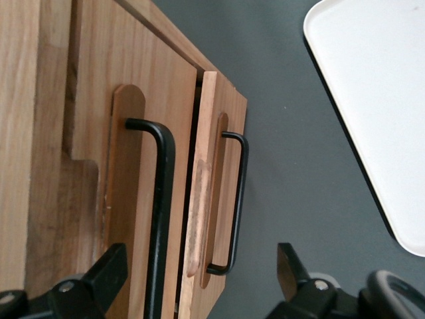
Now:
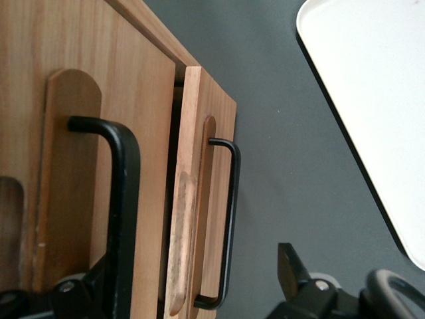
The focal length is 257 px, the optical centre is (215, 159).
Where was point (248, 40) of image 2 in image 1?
[259, 41]
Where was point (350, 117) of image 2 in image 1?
[350, 114]
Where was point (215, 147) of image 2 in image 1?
[227, 139]
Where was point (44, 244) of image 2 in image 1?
[110, 207]
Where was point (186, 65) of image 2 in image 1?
[204, 69]
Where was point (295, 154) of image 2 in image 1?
[298, 146]
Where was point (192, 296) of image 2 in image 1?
[205, 264]
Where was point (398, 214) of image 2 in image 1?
[389, 203]
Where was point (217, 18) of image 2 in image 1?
[231, 20]
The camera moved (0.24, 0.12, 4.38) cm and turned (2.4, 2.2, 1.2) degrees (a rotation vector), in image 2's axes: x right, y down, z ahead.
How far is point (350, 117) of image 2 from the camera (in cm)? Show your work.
Same point in image 1: (350, 114)
Lens distortion: small
Corrected for the turn = (350, 114) rotated by (-2.4, -2.2, -1.2) degrees = (336, 123)
Parallax in x = 336 - 350 = -14 px
Pixels from centre = 336 - 215 = 121 px
Depth = (focal length * move right - pixels from centre * move ahead) / parallax = (257 * 0.24 - 121 * 4.38) / (-14) = (61.68 - 529.98) / (-14) = -468.3 / (-14) = 33.5 cm
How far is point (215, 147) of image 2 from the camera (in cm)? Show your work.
Same point in image 1: (227, 139)
Lens distortion: small
Corrected for the turn = (227, 139) rotated by (-2.4, -2.2, -1.2) degrees = (217, 150)
Parallax in y = 150 - 147 = 3 px, too small to triangulate
Depth ~ 27.1 cm
